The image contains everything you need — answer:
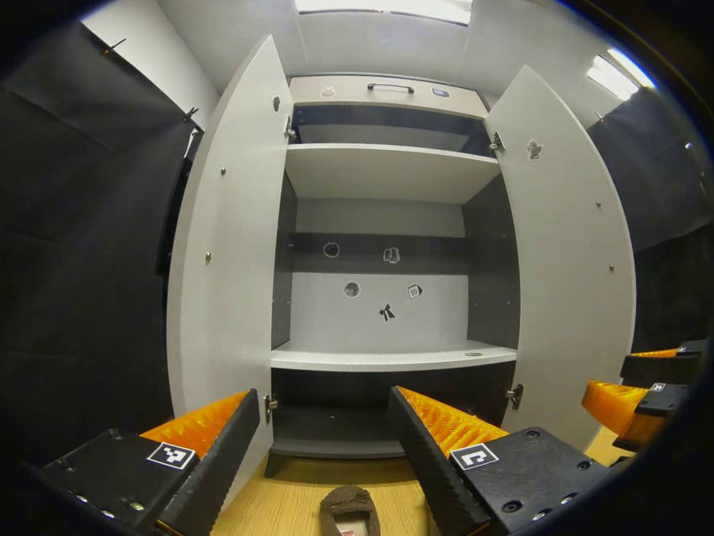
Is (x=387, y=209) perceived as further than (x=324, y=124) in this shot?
Yes

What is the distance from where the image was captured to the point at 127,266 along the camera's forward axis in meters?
0.62

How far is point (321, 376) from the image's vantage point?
2.188 ft

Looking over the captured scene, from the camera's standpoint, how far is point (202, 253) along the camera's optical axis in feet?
0.65

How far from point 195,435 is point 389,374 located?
675mm

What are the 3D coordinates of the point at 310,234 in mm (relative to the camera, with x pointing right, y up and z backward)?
(-131, 111, -755)

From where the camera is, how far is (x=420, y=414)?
111 mm

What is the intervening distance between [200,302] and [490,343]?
2.084 ft

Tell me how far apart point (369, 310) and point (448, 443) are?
0.66 m

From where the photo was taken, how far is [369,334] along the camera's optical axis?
0.73 metres

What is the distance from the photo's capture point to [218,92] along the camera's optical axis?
1674 millimetres

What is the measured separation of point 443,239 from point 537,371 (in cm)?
52.2

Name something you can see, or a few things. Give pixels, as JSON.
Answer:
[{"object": "brown slipper-like shoe", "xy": [349, 523]}, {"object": "white shoe cabinet", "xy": [390, 358]}]

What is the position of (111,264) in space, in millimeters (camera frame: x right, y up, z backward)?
(-726, 20, -548)

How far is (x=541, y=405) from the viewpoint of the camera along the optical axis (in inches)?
12.38

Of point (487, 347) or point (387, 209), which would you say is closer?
point (487, 347)

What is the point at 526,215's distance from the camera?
434 millimetres

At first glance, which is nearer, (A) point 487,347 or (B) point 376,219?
(A) point 487,347
